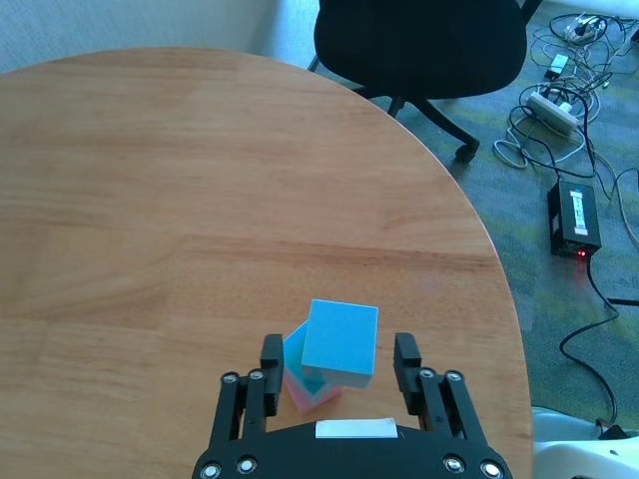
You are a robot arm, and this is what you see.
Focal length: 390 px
1. which one closer to camera, the spot at (607, 91) or the round wooden table at (151, 200)?
The round wooden table at (151, 200) sits closer.
2. What distance is the black swivel chair at (419, 41) from the camera at, in millimeters?
About 957 mm.
3. Please estimate how far the round wooden table at (151, 200) lies from the black swivel chair at (419, 41). In millimeters, please.
About 882 mm.
4. Which of the spot at (590, 210) and the power strip at (556, 109) is at the front, depth-wise?
the spot at (590, 210)
5. What's the camera's distance to the black box at (574, 214), in millimeters?
Somewhere near 1144 mm.
6. The spot at (514, 105): less than 700 mm from camera? True or false?
False
7. Between the spot at (489, 175) and the spot at (375, 291), which is nearer the lens?
I'd say the spot at (375, 291).
8. camera to the spot at (52, 25) longer than camera to the spot at (425, 50)? True or false?
False
